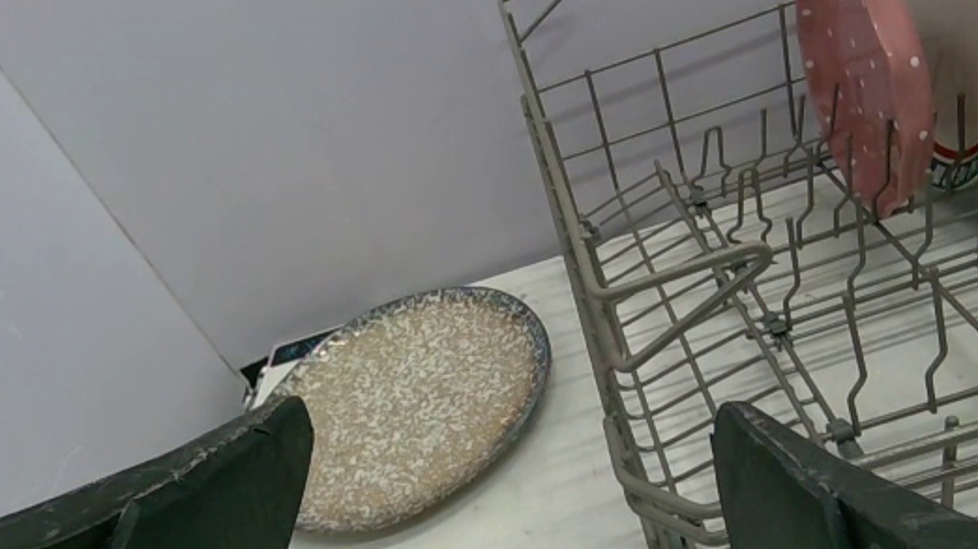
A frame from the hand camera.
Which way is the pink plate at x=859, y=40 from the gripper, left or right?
right
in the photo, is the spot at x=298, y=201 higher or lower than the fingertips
higher
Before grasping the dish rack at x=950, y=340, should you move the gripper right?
yes
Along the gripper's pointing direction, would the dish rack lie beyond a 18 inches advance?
no
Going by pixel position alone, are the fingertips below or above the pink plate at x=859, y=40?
below
